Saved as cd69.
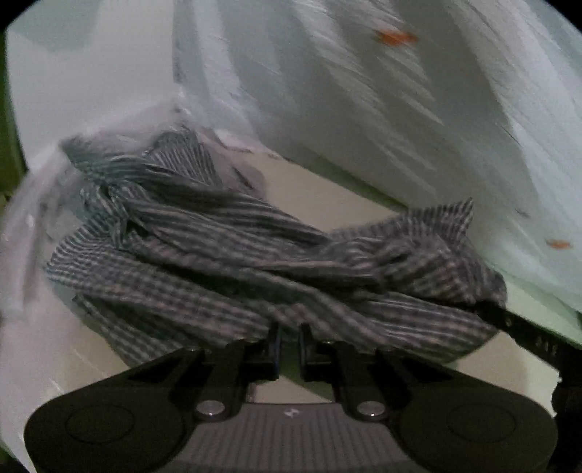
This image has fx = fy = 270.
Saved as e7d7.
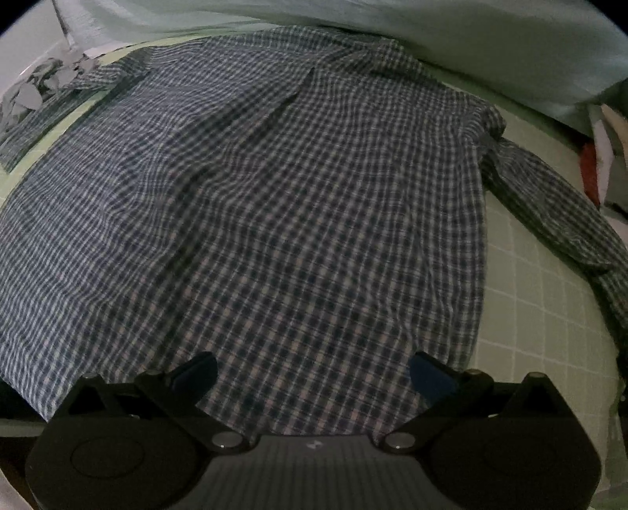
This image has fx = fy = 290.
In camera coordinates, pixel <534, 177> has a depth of 25.3 centimetres.
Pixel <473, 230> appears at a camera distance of 23.0 centimetres.
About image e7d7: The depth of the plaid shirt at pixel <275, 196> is 22.5 centimetres.
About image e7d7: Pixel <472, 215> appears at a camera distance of 23.6 centimetres.
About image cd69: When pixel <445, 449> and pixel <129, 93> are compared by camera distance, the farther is pixel <129, 93>.
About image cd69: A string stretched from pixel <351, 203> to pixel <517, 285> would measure 40.3 centimetres.
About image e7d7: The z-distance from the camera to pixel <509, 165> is 25.2 centimetres.
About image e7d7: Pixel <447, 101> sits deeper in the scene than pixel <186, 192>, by 9.9 centimetres.
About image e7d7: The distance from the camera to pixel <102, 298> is 17.8 centimetres.
